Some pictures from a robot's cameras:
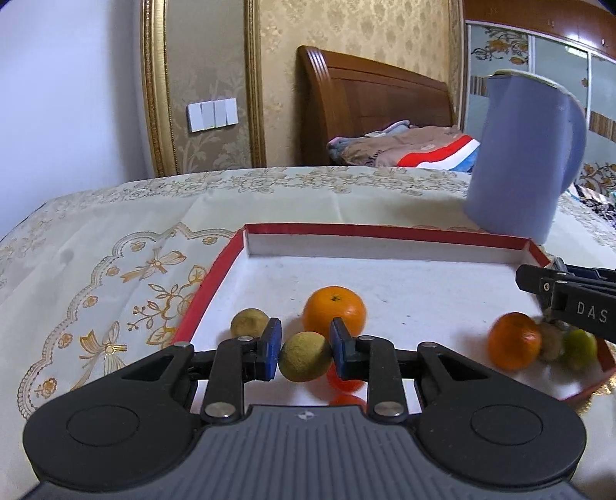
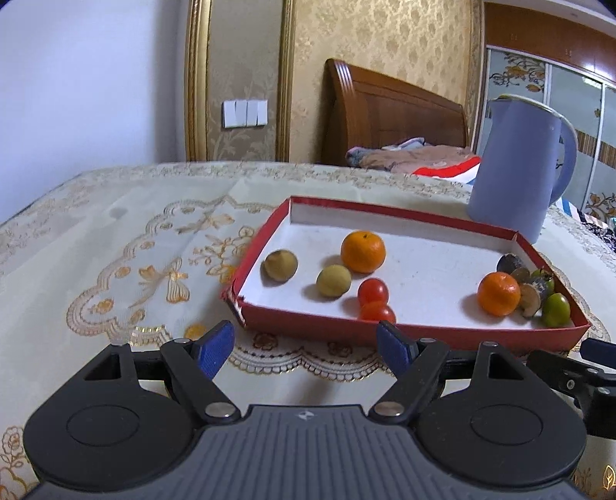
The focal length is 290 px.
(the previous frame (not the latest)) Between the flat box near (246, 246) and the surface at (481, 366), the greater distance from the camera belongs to the flat box near (246, 246).
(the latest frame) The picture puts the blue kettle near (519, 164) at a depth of 33.2cm.
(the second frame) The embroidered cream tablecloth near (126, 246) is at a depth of 28.7cm.
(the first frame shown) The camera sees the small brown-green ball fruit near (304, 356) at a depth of 12.5cm.
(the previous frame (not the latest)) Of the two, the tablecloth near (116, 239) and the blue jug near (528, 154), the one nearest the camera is the blue jug.
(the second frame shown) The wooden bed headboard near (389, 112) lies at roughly 130.6cm from the camera.
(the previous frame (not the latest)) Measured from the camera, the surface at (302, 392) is 16.3cm away.
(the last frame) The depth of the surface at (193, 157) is 81.2cm.
